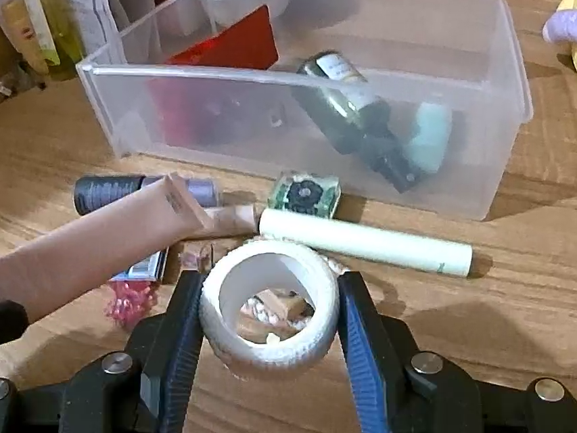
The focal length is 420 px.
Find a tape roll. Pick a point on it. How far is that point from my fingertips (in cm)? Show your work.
Where the fingertips would meet: pixel (271, 297), depth ≈ 12.9 cm
Tape roll: pixel (261, 264), depth ≈ 11.8 cm
Forward = object depth − fingertip depth = 11.8 − 12.9 = -1.1 cm
Right of the fingertips ≈ -0.3 cm
Down from the fingertips ≈ -1.3 cm
Total distance = √(forward² + right² + down²) = √((-1.1)² + (-0.3)² + (-1.3)²) = 1.7 cm
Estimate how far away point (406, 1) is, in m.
0.285
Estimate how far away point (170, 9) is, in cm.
30.9
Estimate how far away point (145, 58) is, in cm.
29.2
